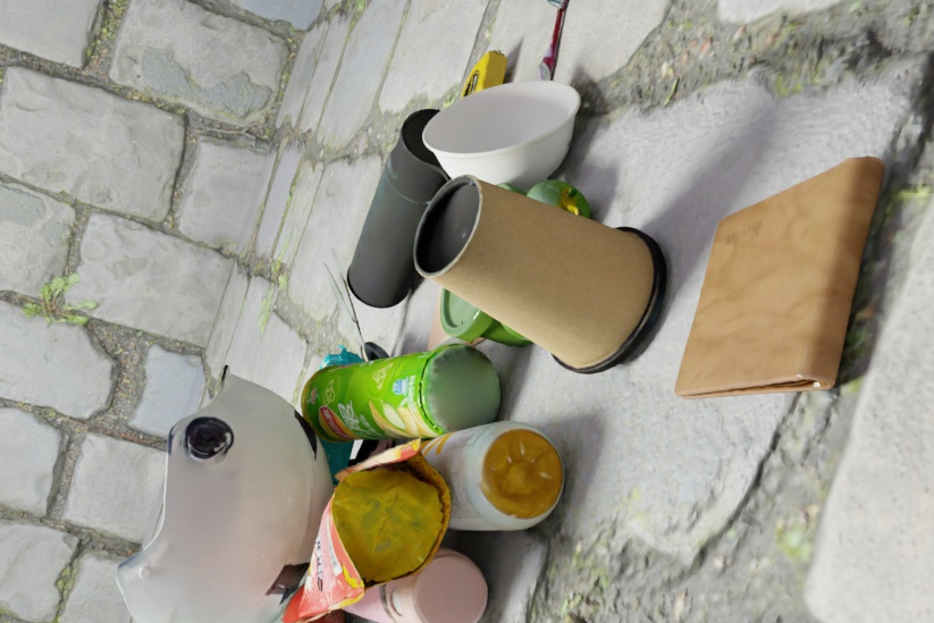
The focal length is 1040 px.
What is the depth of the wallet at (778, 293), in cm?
48.8
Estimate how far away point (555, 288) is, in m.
0.559
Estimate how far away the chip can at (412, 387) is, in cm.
84.8
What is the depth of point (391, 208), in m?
0.939
